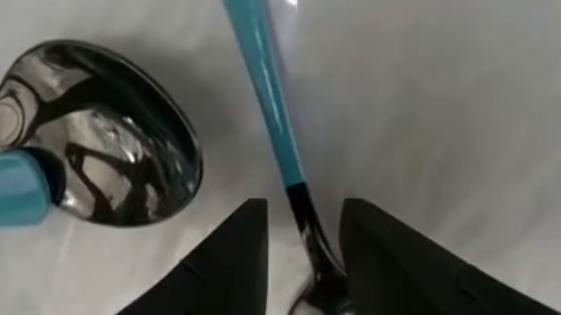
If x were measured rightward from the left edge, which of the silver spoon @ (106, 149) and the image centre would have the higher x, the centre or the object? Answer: The centre
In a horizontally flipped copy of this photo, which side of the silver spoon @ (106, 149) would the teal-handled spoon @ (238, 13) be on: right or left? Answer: Left
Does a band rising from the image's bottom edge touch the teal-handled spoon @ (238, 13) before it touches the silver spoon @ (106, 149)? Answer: No
